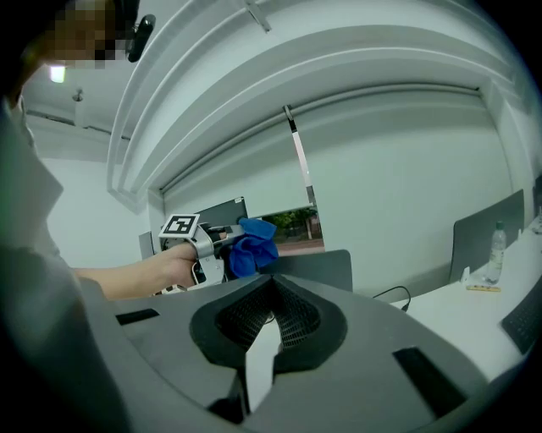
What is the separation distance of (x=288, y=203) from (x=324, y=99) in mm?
674

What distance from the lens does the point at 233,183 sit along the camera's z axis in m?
0.906

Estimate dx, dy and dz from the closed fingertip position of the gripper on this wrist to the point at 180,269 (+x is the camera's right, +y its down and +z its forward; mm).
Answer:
(-135, 35, 60)

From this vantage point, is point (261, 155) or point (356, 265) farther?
point (261, 155)

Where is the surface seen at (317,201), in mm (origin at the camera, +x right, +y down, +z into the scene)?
(245, -64, 665)

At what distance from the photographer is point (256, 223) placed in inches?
11.84

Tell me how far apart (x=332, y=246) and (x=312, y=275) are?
29.0 cm

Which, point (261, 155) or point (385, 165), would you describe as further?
point (261, 155)

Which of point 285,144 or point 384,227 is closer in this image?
point 384,227

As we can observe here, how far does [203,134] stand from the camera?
77.2 cm

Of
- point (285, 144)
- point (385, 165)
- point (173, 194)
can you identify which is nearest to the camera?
point (385, 165)

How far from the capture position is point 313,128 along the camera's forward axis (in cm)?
64.9

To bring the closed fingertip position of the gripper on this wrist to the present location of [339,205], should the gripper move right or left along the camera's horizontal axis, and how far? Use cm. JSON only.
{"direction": "right", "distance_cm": 35.6}

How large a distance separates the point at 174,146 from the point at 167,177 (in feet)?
1.268

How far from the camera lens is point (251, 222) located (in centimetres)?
29.7

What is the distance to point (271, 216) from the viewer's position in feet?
2.616

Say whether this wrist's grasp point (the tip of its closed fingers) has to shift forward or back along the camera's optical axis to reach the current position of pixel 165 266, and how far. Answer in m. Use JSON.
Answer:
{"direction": "forward", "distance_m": 0.050}

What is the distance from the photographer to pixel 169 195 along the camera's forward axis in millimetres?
1387

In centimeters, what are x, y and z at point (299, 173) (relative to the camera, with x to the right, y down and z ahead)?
(15.8, -22.6, 70.0)

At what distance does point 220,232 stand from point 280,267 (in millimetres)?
305

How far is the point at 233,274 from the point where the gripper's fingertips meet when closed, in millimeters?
156

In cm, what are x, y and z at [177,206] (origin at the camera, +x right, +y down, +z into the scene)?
(-108.9, -7.8, 129.1)

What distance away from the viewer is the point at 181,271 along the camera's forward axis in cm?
16.6

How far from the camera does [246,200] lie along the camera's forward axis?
86.1cm

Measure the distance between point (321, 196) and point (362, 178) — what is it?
23.1 cm

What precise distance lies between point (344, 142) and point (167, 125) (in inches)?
52.45

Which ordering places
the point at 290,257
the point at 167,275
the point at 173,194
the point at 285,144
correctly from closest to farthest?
the point at 167,275, the point at 290,257, the point at 285,144, the point at 173,194
